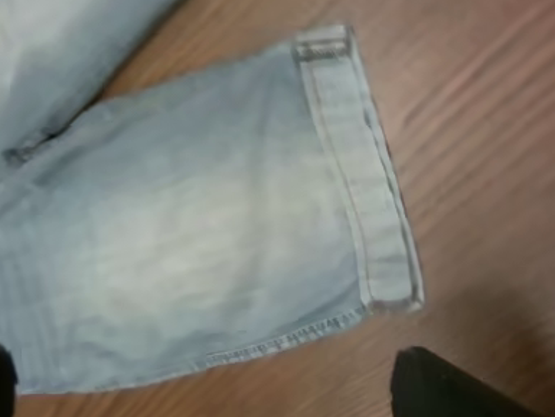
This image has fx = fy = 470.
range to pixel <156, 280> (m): 0.389
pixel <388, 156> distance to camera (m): 0.321
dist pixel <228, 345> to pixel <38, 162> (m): 0.249
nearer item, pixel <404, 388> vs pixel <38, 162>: pixel <404, 388>
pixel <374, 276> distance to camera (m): 0.331
